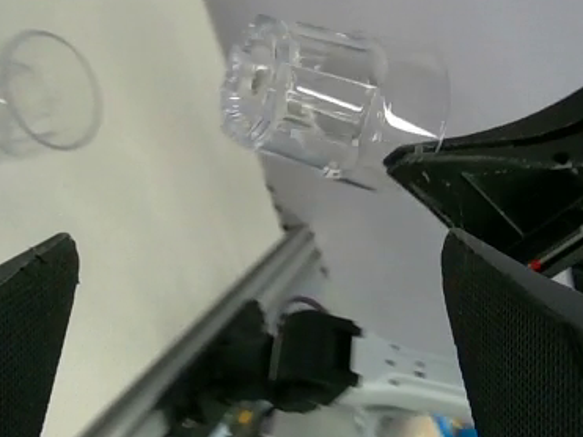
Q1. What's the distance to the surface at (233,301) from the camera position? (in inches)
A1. The surface at (233,301) sits about 27.3 in away.

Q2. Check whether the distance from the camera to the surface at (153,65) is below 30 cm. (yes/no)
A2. no

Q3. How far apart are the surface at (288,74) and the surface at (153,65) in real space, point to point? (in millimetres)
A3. I get 409 mm.

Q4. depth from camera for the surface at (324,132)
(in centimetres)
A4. Roughly 28.5 cm.

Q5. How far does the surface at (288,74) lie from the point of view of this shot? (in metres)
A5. Around 0.273 m.

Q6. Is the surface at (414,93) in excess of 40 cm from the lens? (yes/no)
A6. no

